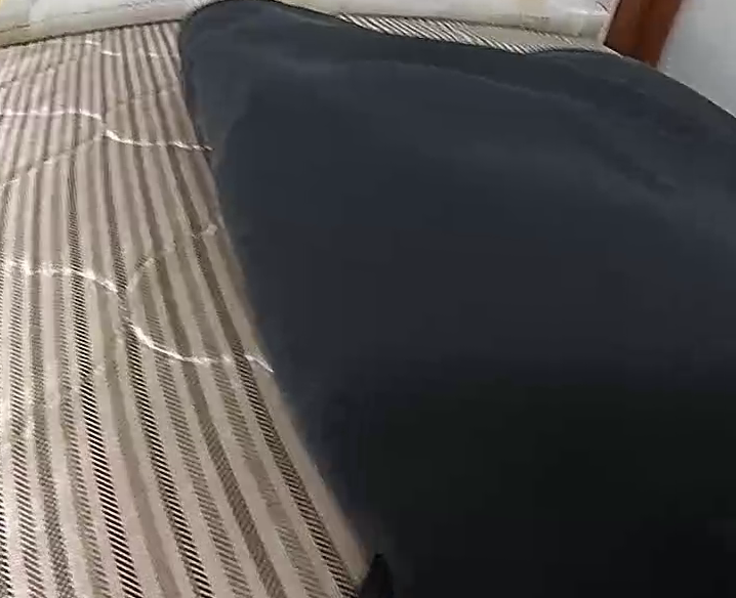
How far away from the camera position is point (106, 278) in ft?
0.644

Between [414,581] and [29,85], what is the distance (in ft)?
1.190

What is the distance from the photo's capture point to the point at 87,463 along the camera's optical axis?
0.142 meters

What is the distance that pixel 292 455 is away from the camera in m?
0.151

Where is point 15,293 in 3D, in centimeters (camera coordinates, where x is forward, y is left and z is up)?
(18.7, 11.8, 0.6)

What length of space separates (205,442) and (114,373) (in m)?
0.037

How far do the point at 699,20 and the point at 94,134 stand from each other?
24.08 inches

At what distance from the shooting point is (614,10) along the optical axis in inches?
25.07

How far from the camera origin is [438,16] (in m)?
0.523

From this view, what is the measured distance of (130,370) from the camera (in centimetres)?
16.7

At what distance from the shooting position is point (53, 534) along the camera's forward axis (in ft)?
0.413

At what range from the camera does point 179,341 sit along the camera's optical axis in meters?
0.178

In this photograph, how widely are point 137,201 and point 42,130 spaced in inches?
3.95

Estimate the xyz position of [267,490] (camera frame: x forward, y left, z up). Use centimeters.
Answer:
(14.3, 2.5, -4.4)

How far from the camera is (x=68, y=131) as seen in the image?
280 mm

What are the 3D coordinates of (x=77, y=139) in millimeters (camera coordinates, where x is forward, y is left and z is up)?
(273, 140, 79)
